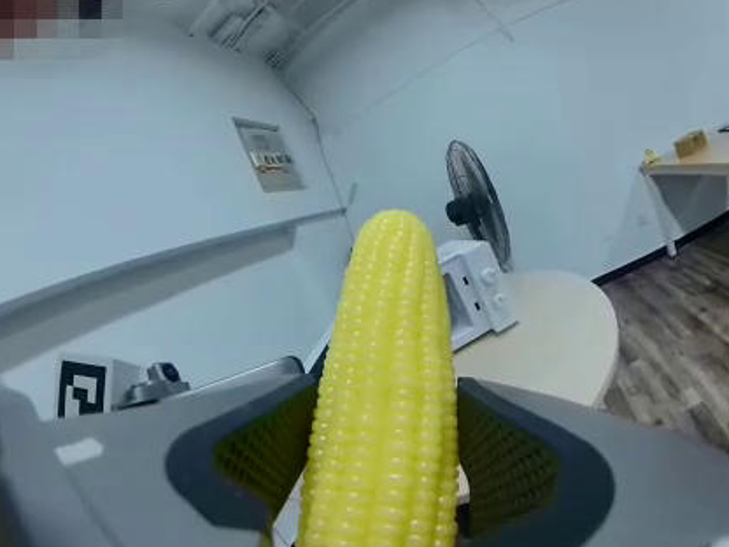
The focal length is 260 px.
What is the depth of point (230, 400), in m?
0.061
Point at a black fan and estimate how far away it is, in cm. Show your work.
Position in the image: (477, 209)
Edges: (449, 216), (497, 198)
Size in pixels = √((497 - 449)² + (216 - 198)²) = 51 px
Real size ≈ 30.1 cm
Depth = focal length × real size / size in pixels = 260 × 30.1 / 51 = 153.5 cm
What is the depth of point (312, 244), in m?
1.755
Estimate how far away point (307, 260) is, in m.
1.708
